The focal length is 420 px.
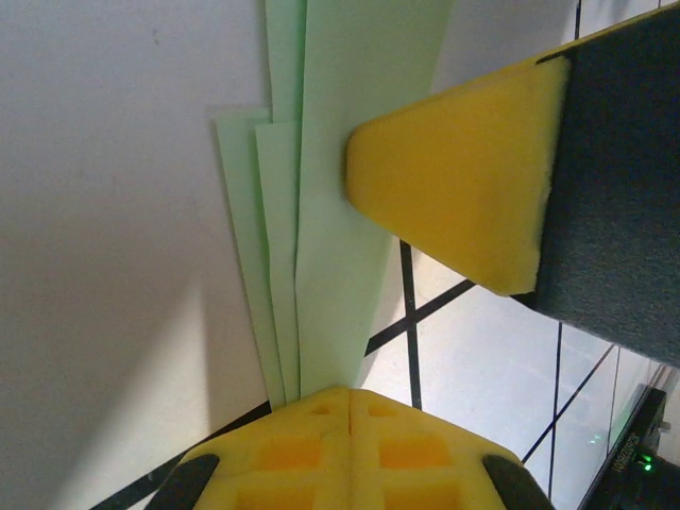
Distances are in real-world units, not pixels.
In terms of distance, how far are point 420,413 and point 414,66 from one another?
0.238 ft

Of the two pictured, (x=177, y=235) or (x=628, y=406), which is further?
(x=628, y=406)

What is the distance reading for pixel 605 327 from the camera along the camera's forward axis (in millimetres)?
62

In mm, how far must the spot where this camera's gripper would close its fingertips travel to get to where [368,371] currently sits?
11

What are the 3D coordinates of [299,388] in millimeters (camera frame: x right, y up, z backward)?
(-8, -27, -87)

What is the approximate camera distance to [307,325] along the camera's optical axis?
0.279 ft

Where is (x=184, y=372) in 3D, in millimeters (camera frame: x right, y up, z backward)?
(-25, -19, -69)

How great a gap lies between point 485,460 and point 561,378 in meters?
0.16

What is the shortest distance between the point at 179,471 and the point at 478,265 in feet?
0.18

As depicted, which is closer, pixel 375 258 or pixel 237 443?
pixel 237 443

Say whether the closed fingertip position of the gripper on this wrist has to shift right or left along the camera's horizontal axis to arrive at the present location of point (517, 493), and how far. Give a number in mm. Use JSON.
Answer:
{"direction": "right", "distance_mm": 22}

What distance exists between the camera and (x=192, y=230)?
0.07 meters

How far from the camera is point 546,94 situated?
0.177ft

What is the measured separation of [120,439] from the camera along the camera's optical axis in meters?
0.06

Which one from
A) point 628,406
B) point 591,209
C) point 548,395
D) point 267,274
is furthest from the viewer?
point 628,406

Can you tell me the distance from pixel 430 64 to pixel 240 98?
0.05m

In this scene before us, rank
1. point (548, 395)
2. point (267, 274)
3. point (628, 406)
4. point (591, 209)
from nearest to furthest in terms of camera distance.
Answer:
point (591, 209) → point (267, 274) → point (548, 395) → point (628, 406)

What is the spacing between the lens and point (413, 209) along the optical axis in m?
0.07

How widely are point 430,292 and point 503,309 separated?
0.04 meters

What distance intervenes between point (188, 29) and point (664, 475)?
15.78 inches

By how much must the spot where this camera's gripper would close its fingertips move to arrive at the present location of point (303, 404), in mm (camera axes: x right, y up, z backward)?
(-8, 5, 12)

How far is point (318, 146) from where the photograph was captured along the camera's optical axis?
78 millimetres

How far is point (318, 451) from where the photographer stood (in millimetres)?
68

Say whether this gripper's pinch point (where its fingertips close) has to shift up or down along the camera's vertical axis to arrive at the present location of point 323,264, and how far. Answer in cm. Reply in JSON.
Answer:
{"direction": "up", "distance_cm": 3.3}

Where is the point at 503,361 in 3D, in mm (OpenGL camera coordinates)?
(60, -38, -151)

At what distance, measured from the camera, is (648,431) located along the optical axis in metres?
0.34

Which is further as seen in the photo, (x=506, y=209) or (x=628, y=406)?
(x=628, y=406)
